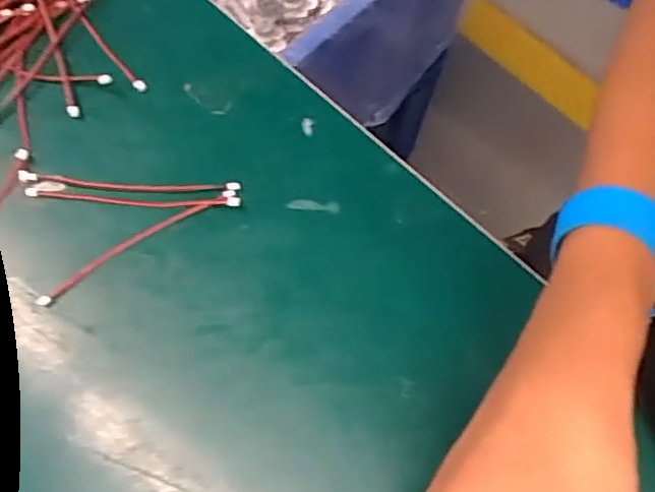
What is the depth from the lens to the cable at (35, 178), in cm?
33.2
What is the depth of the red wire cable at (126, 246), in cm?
32.0
